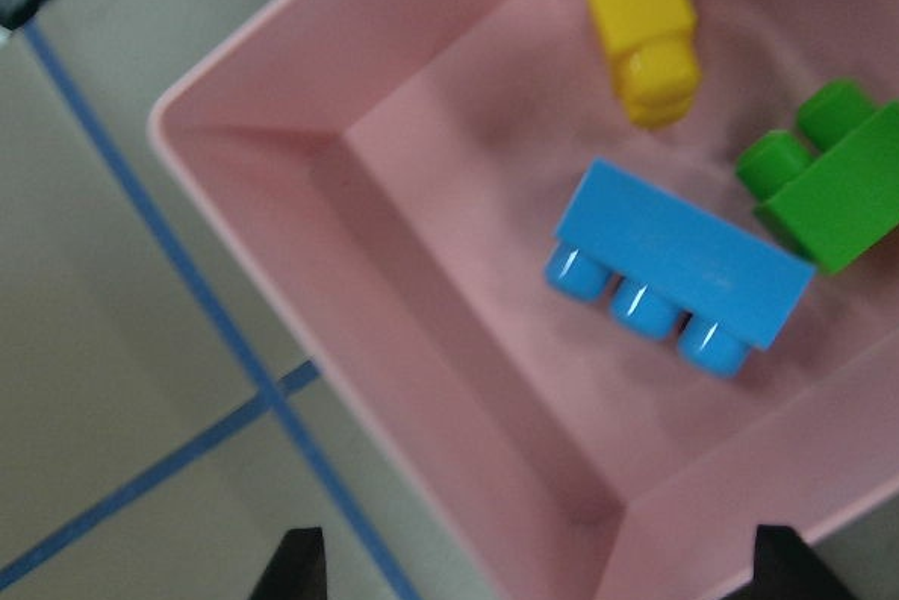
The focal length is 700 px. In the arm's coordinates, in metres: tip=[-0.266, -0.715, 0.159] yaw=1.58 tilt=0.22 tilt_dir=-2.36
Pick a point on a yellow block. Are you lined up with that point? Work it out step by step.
Yellow block: pixel (640, 5)
Spot straight below the gripper: (573, 423)
Error right in the image ≈ 0.031 m
Error up in the image ≈ 0.165 m
Image right, in the arm's axes = (cos(yaw), sin(yaw)) = (cos(1.58), sin(1.58)) = (-0.009, 1.000)
Image up, in the arm's axes = (-sin(yaw), cos(yaw)) = (-1.000, -0.009)
Move = error right × image right + error up × image up = 0.031 × (-0.009, 1.000) + 0.165 × (-1.000, -0.009) = (-0.165, 0.030) m
Goal = tip + move = (-0.266, -0.715) + (-0.165, 0.030) = (-0.431, -0.685) m
Distance to move = √((-0.165)² + 0.030²) = 0.168 m
Lined up (within 0.02 m)? 0.168 ≥ 0.02, so no
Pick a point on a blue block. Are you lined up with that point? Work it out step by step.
Blue block: pixel (681, 259)
Spot straight below the gripper: (573, 423)
Error right in the image ≈ 0.046 m
Error up in the image ≈ 0.072 m
Image right, in the arm's axes = (cos(yaw), sin(yaw)) = (cos(1.58), sin(1.58)) = (-0.009, 1.000)
Image up, in the arm's axes = (-sin(yaw), cos(yaw)) = (-1.000, -0.009)
Move = error right × image right + error up × image up = 0.046 × (-0.009, 1.000) + 0.072 × (-1.000, -0.009) = (-0.072, 0.045) m
Goal = tip + move = (-0.266, -0.715) + (-0.072, 0.045) = (-0.338, -0.670) m
Distance to move = √((-0.072)² + 0.045²) = 0.085 m
Lined up (within 0.02 m)? 0.085 ≥ 0.02, so no
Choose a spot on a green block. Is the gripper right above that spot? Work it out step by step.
Green block: pixel (833, 205)
Spot straight below the gripper: (573, 423)
Error right in the image ≈ 0.104 m
Error up in the image ≈ 0.091 m
Image right, in the arm's axes = (cos(yaw), sin(yaw)) = (cos(1.58), sin(1.58)) = (-0.009, 1.000)
Image up, in the arm's axes = (-sin(yaw), cos(yaw)) = (-1.000, -0.009)
Move = error right × image right + error up × image up = 0.104 × (-0.009, 1.000) + 0.091 × (-1.000, -0.009) = (-0.092, 0.103) m
Goal = tip + move = (-0.266, -0.715) + (-0.092, 0.103) = (-0.358, -0.612) m
Distance to move = √((-0.092)² + 0.103²) = 0.138 m
Lined up (within 0.02 m)? 0.138 ≥ 0.02, so no
